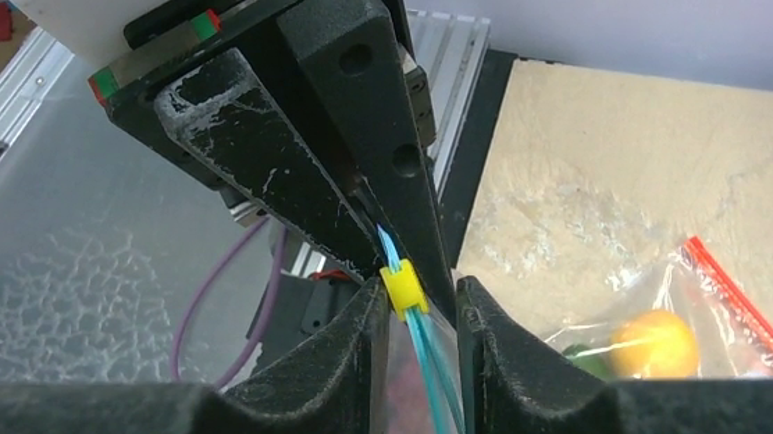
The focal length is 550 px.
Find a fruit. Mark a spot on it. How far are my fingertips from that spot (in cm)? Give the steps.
Where the fingertips would meet: at (422, 285), depth ≈ 15.0 cm
Fruit: at (656, 345), depth ≈ 39.0 cm
Ahead = object depth − fingertip depth = 39.0 − 15.0 = 24.0 cm
Right of the fingertips ≈ 16.7 cm
Down from the fingertips ≈ 6.9 cm
Straight-line distance = √(ahead² + right² + down²) = √(24.0² + 16.7² + 6.9²) = 30.0 cm
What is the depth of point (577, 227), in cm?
50.2
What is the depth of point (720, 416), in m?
0.033
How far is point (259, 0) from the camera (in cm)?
11.2
